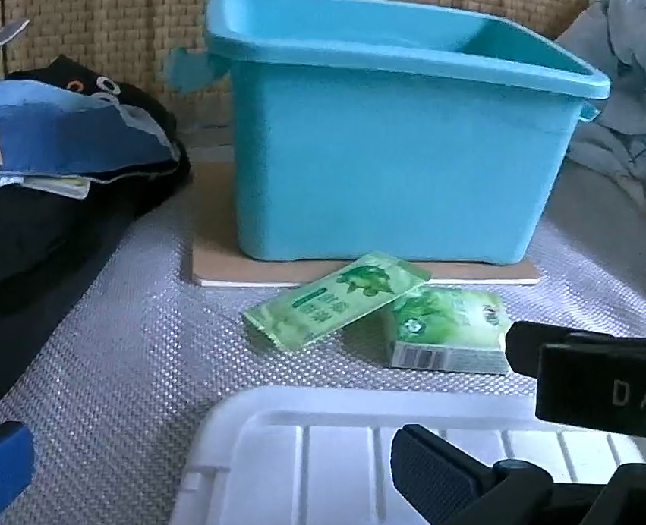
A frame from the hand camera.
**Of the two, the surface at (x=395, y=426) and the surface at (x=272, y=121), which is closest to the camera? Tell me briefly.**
The surface at (x=395, y=426), I think.

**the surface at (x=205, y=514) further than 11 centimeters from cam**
yep

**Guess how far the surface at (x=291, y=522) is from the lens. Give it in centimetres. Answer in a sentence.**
The camera is 20.6 centimeters from the surface at (x=291, y=522).

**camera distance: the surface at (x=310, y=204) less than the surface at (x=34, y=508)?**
nope

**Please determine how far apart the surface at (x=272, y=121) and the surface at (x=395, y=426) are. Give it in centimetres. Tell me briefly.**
Roughly 17.4 centimeters.

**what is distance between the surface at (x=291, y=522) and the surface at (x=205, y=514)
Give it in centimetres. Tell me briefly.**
Close to 3.4 centimeters.

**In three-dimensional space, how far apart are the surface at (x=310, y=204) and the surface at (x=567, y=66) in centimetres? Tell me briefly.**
Around 21.0 centimeters.

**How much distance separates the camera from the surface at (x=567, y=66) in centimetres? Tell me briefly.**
35.8 centimeters from the camera.

